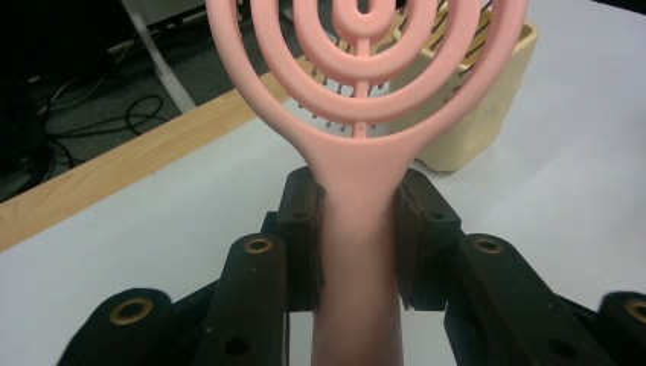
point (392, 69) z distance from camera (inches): 2.9
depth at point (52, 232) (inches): 11.9
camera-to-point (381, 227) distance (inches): 3.1
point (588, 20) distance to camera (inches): 16.8
